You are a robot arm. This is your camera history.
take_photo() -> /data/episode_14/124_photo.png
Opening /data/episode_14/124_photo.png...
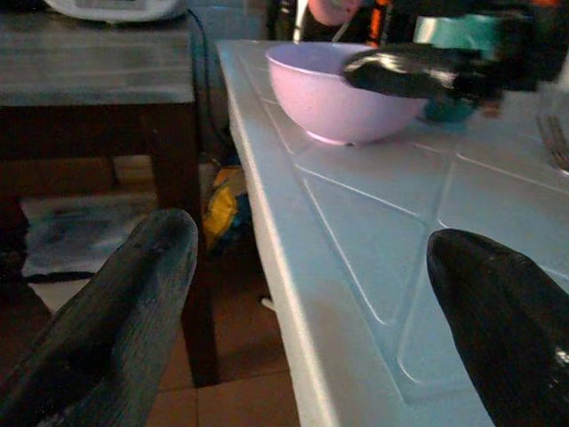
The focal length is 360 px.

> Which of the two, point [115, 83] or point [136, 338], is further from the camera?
Point [115, 83] is further.
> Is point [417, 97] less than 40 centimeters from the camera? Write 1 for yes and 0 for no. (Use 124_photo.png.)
1
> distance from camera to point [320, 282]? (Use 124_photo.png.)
Around 17.0 centimeters.
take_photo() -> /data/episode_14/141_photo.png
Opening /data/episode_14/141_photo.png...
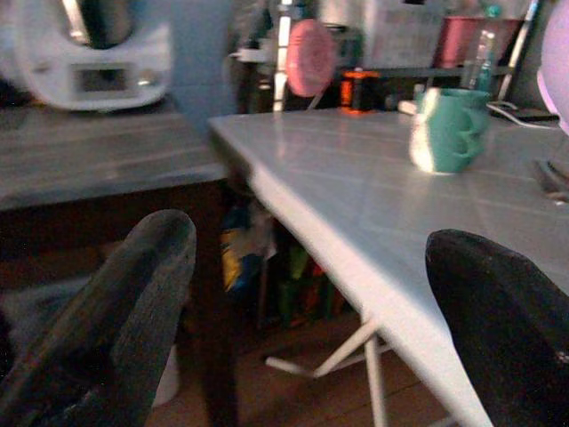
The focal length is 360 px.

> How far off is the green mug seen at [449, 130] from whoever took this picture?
I'd say 39.6 centimeters.
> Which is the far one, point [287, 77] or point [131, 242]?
Point [287, 77], I'd say.
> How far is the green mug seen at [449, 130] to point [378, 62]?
Estimated: 55.0 centimeters.
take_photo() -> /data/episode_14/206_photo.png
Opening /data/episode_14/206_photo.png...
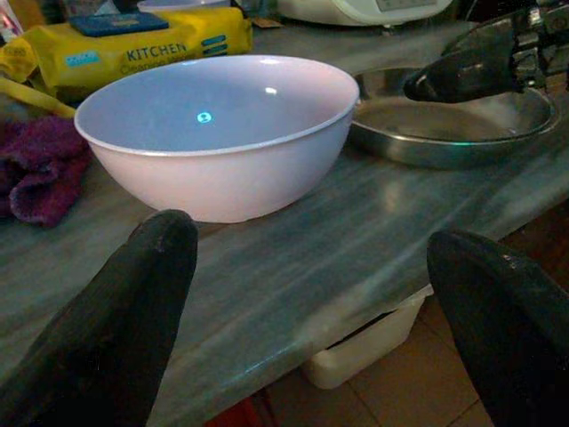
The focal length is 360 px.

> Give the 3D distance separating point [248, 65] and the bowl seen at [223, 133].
Somewhere around 5.1 centimeters.
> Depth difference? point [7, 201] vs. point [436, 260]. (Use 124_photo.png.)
Approximately 85.0 centimeters.
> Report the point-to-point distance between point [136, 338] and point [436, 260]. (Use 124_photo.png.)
That's roughly 7.4 centimeters.
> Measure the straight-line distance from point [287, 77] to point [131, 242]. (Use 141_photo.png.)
About 73.3 centimeters.
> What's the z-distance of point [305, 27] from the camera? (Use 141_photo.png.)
Approximately 71.2 centimeters.
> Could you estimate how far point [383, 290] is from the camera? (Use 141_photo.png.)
Roughly 25.8 centimeters.
